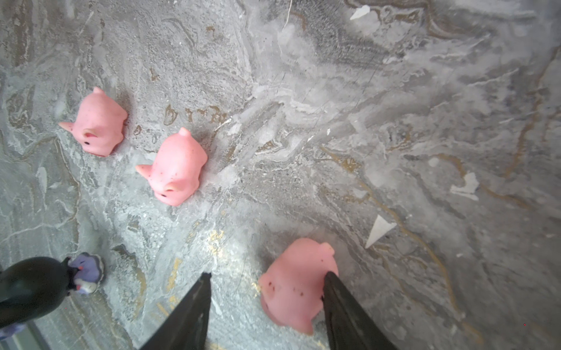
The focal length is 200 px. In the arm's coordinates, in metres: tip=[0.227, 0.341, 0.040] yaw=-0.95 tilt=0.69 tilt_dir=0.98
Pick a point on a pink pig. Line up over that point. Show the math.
Pink pig: pixel (172, 175)
Where the gripper would land: (271, 282)
Error right in the picture: about -0.065 m
Error up in the picture: about 0.053 m
Picture right, in the arm's axes = (cos(yaw), sin(yaw)) = (cos(-0.95), sin(-0.95)) = (0.582, -0.813)
Picture up, in the arm's axes = (-sin(yaw), cos(yaw)) = (0.813, 0.582)
Move = error right * picture right + error up * picture up = -0.065 * (0.582, -0.813) + 0.053 * (0.813, 0.582) = (0.005, 0.084) m
Target = tip + move = (0.227, 0.341) + (0.005, 0.084) = (0.232, 0.425) m
Distance to move = sqrt(0.005^2 + 0.084^2) = 0.084 m
Lined up before moving (within 0.02 m)? 0.084 >= 0.02, so no
